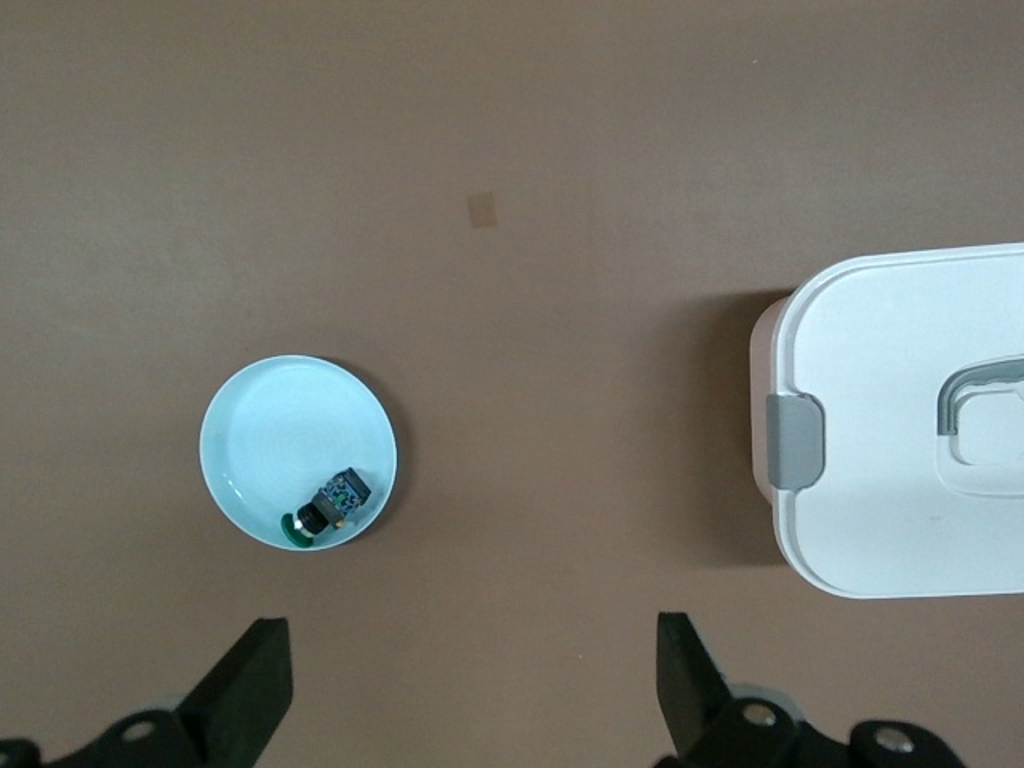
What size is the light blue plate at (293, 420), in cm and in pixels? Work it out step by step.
Real size ≈ 18.5 cm
Edges: (227, 382), (370, 524)
Size in the image = √((370 − 227)² + (524 − 382)²) = 202 px
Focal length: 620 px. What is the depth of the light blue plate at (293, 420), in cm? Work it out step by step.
Depth = focal length × real size ÷ size in the image = 620 × 18.5 ÷ 202 = 56.8 cm
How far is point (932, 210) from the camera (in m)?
0.535
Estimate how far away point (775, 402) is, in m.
0.418
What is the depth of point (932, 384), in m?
0.410
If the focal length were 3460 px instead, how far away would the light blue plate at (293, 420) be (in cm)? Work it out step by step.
Depth = focal length × real size ÷ size in the image = 3460 × 18.5 ÷ 202 = 316.9 cm
